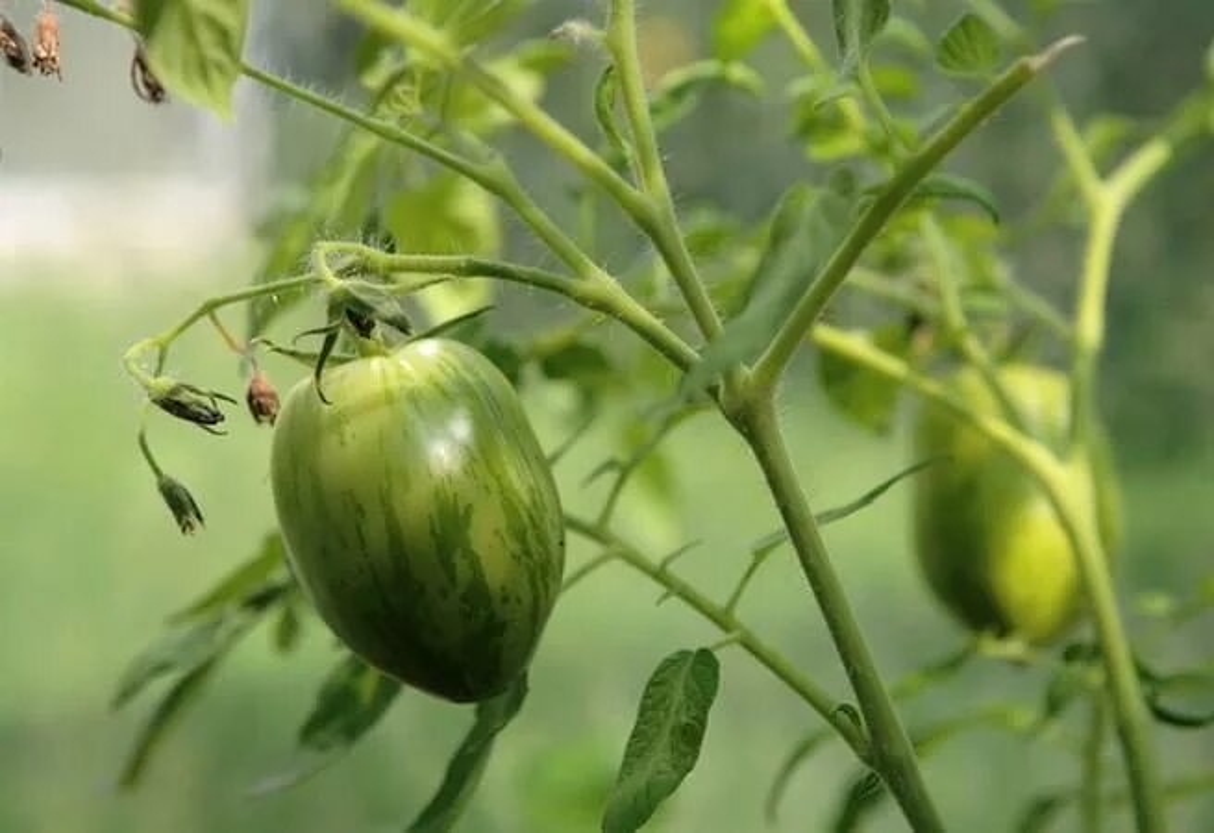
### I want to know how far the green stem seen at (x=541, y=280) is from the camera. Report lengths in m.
Roughly 0.542 m.

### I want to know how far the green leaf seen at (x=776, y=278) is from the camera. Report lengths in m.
Roughly 0.506 m.

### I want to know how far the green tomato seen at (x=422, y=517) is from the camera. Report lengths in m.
Roughly 0.540 m.

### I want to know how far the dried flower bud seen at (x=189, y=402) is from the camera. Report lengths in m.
Roughly 0.538 m.

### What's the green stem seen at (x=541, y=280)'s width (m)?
Roughly 0.003 m.

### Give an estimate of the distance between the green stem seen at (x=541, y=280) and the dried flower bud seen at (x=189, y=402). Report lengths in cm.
Roughly 6.8 cm.

